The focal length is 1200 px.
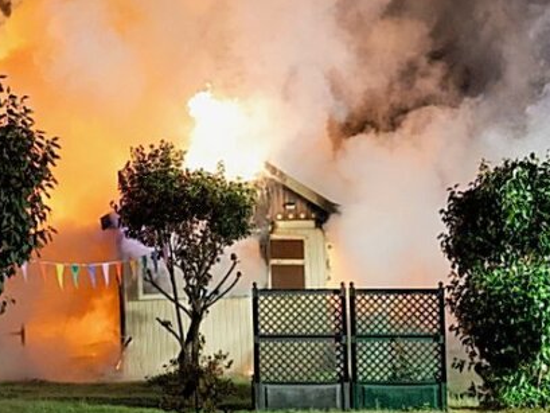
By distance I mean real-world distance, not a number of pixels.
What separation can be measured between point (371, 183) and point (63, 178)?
25.4ft

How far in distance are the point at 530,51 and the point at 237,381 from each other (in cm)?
1483

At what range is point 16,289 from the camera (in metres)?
27.7

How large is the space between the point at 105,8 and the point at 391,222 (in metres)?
9.48

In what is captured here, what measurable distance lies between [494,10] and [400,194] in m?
7.65

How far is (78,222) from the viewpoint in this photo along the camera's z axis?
28.2 m

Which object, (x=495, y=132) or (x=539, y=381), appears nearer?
(x=539, y=381)

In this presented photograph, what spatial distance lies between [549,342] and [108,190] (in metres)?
13.6

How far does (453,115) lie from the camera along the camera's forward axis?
32.9m

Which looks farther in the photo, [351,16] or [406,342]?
[351,16]

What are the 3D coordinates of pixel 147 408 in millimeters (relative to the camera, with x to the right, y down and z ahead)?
(-1990, 3140, 18781)

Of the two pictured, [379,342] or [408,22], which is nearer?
[379,342]

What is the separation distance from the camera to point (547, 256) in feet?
60.8

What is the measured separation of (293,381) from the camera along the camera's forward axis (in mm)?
18531

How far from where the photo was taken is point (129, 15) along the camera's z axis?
105ft

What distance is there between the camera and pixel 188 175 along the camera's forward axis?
20.0 m

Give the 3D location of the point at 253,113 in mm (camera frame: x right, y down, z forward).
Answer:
(-532, -2319, 30095)

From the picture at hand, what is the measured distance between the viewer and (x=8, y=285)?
27291mm

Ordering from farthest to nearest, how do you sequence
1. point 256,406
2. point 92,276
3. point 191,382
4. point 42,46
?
point 42,46
point 92,276
point 256,406
point 191,382

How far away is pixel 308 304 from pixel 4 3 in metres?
21.2

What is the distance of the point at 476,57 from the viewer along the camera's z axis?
116 feet

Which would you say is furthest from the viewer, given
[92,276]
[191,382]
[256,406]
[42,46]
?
[42,46]

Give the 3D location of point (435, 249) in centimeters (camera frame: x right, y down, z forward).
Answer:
(384, 102, 3010)
